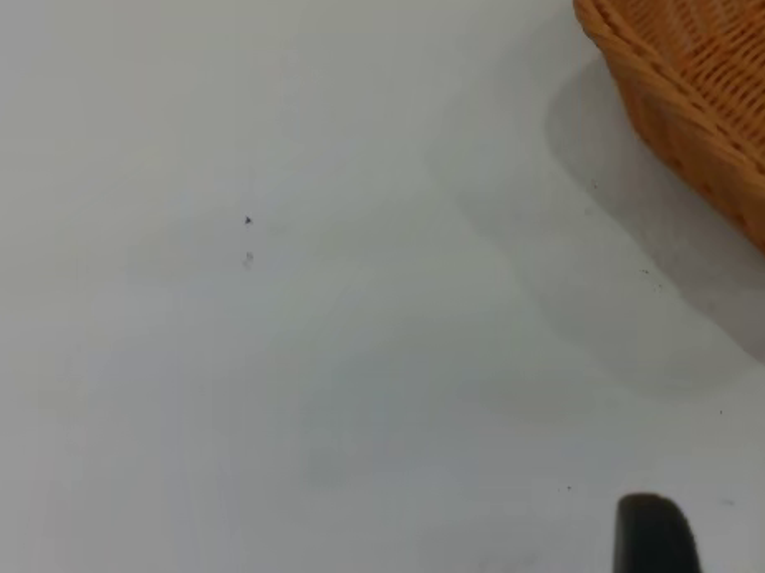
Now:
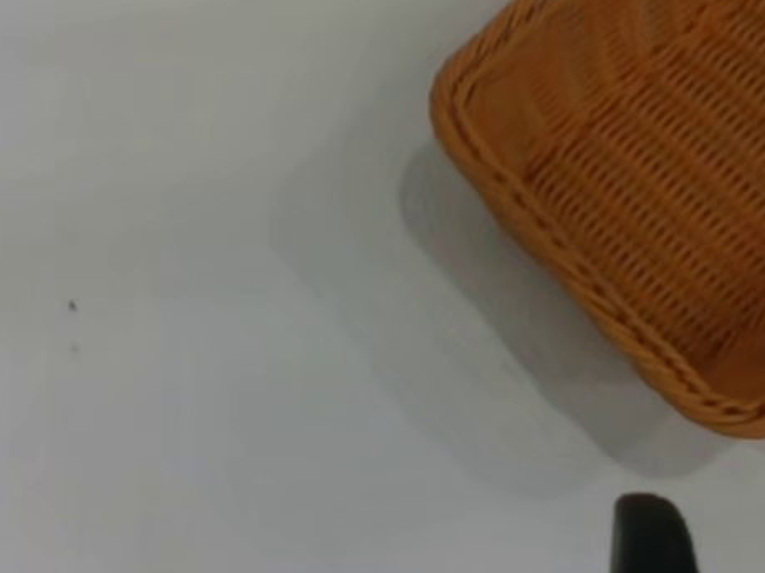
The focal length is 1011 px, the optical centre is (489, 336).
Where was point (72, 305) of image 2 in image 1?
[249, 219]
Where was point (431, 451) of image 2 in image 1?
[572, 345]
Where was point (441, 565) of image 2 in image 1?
[581, 449]
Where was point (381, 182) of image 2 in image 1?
[527, 109]
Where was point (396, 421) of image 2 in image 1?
[538, 317]
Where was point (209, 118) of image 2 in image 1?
[372, 57]
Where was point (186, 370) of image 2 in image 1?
[344, 268]
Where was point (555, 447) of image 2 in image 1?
[697, 345]
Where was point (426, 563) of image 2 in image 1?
[566, 447]
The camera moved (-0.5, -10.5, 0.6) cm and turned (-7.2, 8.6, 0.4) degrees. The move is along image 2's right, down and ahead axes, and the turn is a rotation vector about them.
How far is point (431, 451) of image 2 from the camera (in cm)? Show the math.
Match in image 1: (572, 345)
Lens distortion: small
Corrected for the turn = (572, 345) rotated by (7.2, -8.6, -0.4) degrees = (419, 217)
Parallax in y = 217 − 451 = -234 px
Pixels from centre = 217 − 336 = -119 px
Depth = (focal length × move down − pixels from centre × move ahead) / parallax = (1011 × (-10.5) − (-119) × 0.6) / (-234) = (-10615.5 − (-71.4)) / (-234) = -10544.1 / (-234) = 45.1 cm
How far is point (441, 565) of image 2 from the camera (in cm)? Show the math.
Match in image 1: (581, 449)
Lens distortion: small
Corrected for the turn = (581, 449) rotated by (7.2, -8.6, -0.4) degrees = (429, 321)
Parallax in y = 321 − 565 = -244 px
Pixels from centre = 321 − 336 = -15 px
Depth = (focal length × move down − pixels from centre × move ahead) / parallax = (1011 × (-10.5) − (-15) × 0.6) / (-244) = (-10615.5 − (-9)) / (-244) = -10606.5 / (-244) = 43.5 cm
